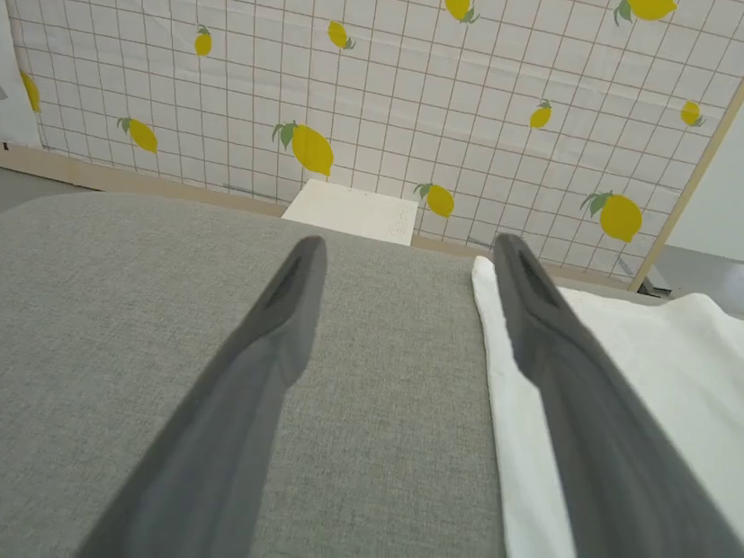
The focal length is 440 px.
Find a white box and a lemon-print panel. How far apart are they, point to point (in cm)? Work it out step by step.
White box: at (354, 211), depth ≈ 81.6 cm
Lemon-print panel: at (402, 73), depth ≈ 76.7 cm
Offset in the image plane ≈ 25.5 cm
Depth offset = 81.6 - 76.7 = 4.9 cm
Total distance = √(offset in the image plane² + depth offset²) = √(25.5² + 4.9²) = 26.0 cm
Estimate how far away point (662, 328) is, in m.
0.31
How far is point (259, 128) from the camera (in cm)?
85.5
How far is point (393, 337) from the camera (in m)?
0.25
